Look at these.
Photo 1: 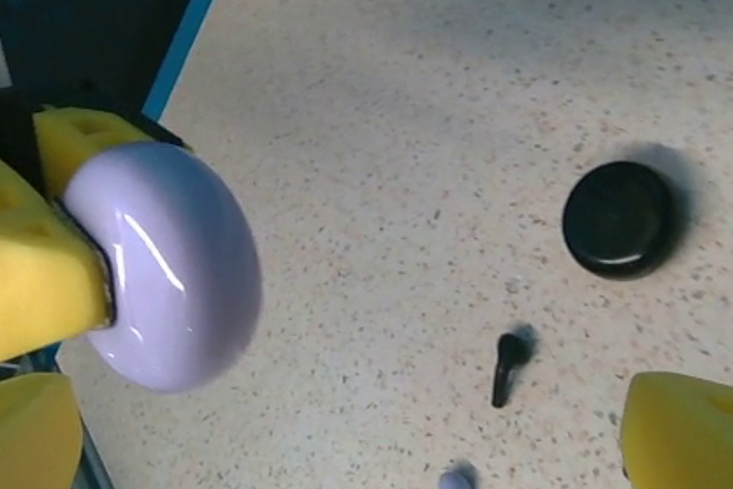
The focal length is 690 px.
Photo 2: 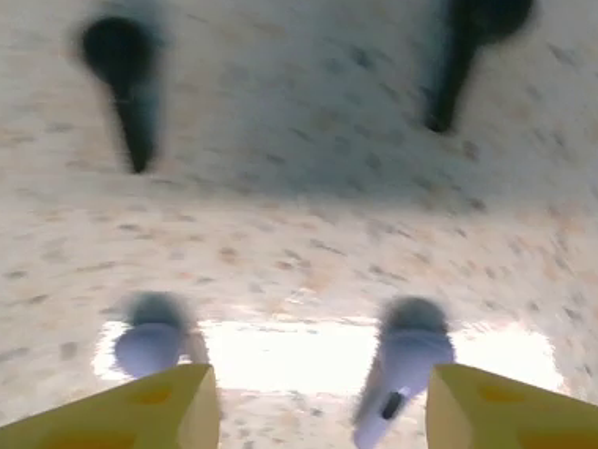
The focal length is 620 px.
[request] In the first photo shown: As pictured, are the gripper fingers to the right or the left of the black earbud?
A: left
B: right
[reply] A
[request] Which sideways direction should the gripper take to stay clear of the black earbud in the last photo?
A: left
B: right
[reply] B
